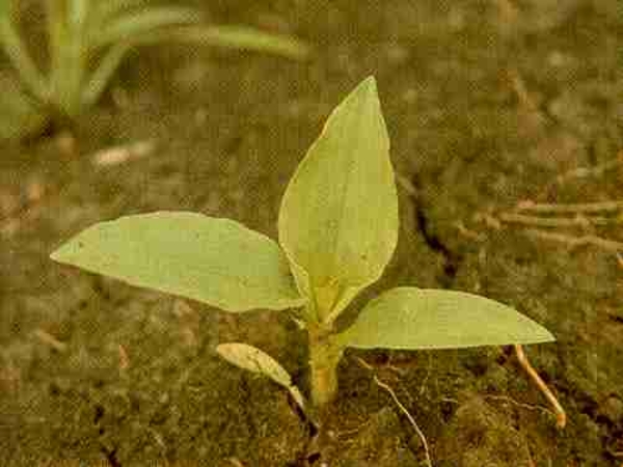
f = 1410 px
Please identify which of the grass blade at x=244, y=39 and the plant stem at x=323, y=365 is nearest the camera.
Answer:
plant stem
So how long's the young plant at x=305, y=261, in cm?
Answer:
5.9
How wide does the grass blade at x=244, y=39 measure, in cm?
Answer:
0.4
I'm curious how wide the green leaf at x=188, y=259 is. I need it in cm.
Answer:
1.0
